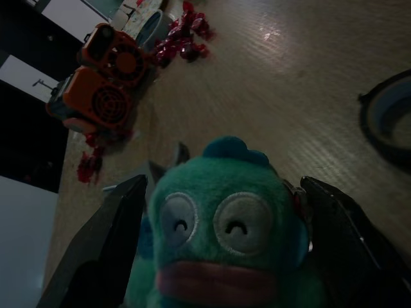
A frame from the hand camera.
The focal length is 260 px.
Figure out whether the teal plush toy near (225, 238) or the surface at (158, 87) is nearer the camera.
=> the teal plush toy near (225, 238)
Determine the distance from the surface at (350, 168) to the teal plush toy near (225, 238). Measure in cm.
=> 6.9 centimetres
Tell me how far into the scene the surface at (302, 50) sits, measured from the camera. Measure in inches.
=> 6.7 inches
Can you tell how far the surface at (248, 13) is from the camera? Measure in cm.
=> 23.9 centimetres
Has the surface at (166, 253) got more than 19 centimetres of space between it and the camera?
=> no
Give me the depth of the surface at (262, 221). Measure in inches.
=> 3.5 inches
